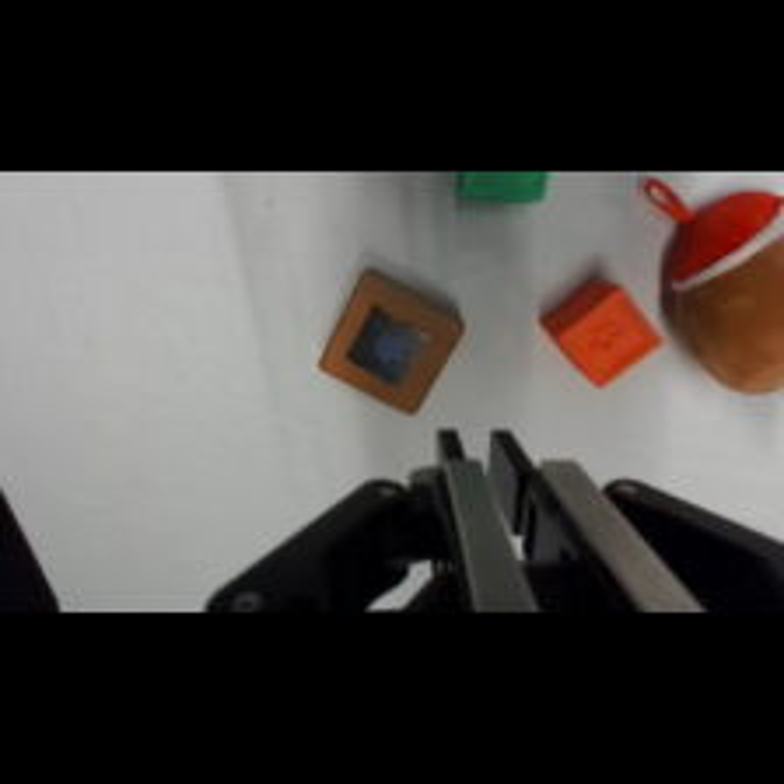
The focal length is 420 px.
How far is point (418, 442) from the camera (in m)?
0.407
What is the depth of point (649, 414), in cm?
38.5
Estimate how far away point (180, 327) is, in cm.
37.8
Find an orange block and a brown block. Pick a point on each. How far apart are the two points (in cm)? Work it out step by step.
Orange block: pixel (600, 327), depth: about 31.3 cm
Brown block: pixel (390, 341), depth: about 33.6 cm
Difference across the image: about 15.6 cm
Depth difference = 33.6 - 31.3 = 2.3 cm
Straight-line distance = sqrt(difference across the image^2 + depth difference^2) = sqrt(15.6^2 + 2.3^2) = 15.8 cm
